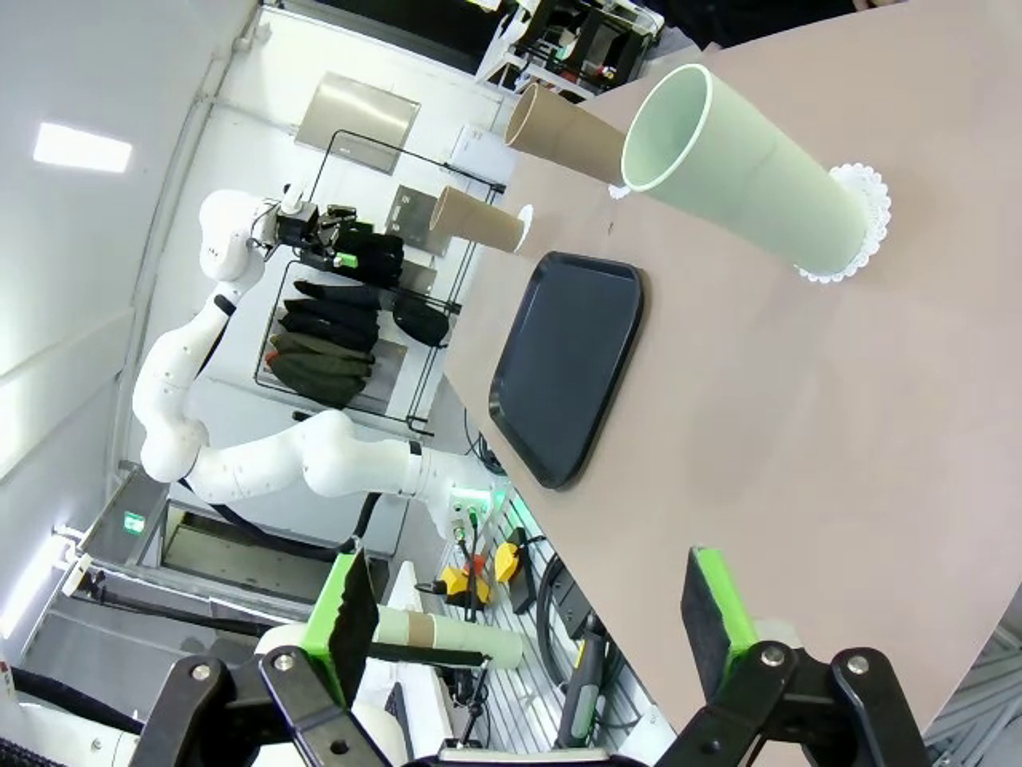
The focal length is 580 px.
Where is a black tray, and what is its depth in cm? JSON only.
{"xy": [580, 312], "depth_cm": 71.2}
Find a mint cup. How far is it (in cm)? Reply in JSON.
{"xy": [705, 152], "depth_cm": 27.6}
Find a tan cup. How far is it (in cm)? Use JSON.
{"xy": [548, 128], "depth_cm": 61.3}
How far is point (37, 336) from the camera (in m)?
2.232
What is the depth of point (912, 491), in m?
0.264
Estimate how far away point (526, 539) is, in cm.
99.7
